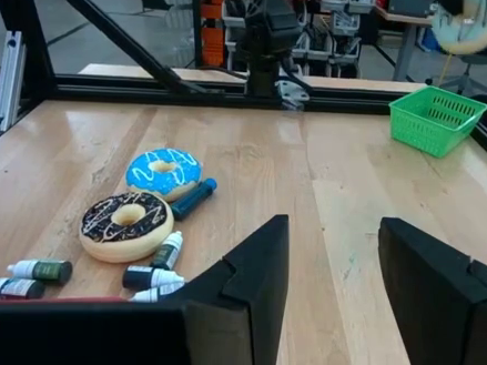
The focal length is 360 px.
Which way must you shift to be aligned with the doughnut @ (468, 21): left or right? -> Aligning the TCP with the doughnut @ (468, 21) requires a shift to the right.
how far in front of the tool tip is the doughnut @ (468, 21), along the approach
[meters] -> Projected onto the approach axis, the distance from the fingertips to the doughnut @ (468, 21) comes to 0.392 m.
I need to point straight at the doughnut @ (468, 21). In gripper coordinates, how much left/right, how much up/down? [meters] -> To line the gripper up with the doughnut @ (468, 21) in its own frame, it should move 0.205 m right and 0.070 m up.
